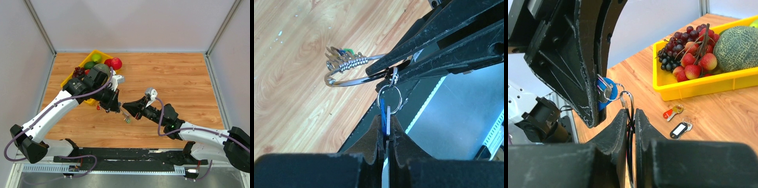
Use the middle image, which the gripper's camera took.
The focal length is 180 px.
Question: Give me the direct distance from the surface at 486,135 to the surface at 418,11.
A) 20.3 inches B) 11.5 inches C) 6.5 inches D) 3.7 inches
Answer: A

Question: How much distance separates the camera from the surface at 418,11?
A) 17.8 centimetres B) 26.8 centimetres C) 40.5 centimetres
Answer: C

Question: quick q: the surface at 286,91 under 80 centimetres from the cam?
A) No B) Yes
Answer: B

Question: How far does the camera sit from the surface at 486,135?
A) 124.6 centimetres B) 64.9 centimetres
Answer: B

